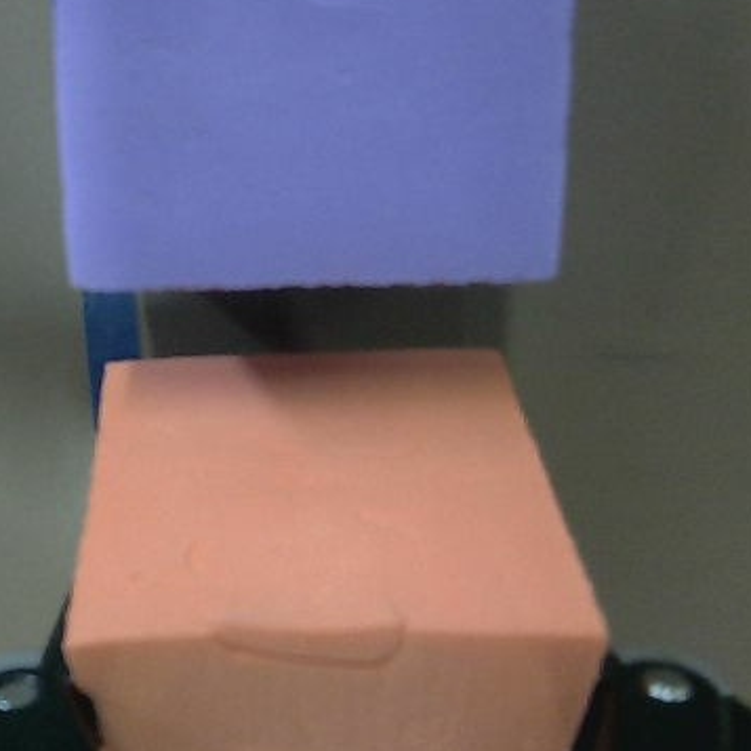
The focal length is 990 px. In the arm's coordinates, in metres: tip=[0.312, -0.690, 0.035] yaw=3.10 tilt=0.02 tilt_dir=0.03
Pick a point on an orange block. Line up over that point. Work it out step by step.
Orange block: pixel (331, 566)
Spot straight below the gripper: (313, 591)
Gap right in the image ≈ 0.001 m
Gap up in the image ≈ 0.020 m
Image right, in the arm's axes = (cos(yaw), sin(yaw)) = (cos(3.10), sin(3.10)) = (-0.999, 0.042)
Image up, in the arm's axes = (-sin(yaw), cos(yaw)) = (-0.042, -0.999)
Move = gap right × image right + gap up × image up = 0.001 × (-0.999, 0.042) + 0.020 × (-0.042, -0.999) = (-0.002, -0.020) m
Target = tip + move = (0.312, -0.690) + (-0.002, -0.020) = (0.310, -0.710) m
Length of the move = √((-0.002)² + (-0.020)²) = 0.02010 m
Already lined up (within 0.02 m)? 0.02010 ≥ 0.02, so no
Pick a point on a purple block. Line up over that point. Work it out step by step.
Purple block: pixel (322, 59)
Spot straight below the gripper: (313, 591)
Gap right in the image ≈ 0.001 m
Gap up in the image ≈ 0.080 m
Image right, in the arm's axes = (cos(yaw), sin(yaw)) = (cos(3.10), sin(3.10)) = (-0.999, 0.042)
Image up, in the arm's axes = (-sin(yaw), cos(yaw)) = (-0.042, -0.999)
Move = gap right × image right + gap up × image up = 0.001 × (-0.999, 0.042) + 0.080 × (-0.042, -0.999) = (-0.004, -0.080) m
Target = tip + move = (0.312, -0.690) + (-0.004, -0.080) = (0.308, -0.770) m
Length of the move = √((-0.004)² + (-0.080)²) = 0.080 m
Already lined up (within 0.02 m)? 0.080 ≥ 0.02, so no
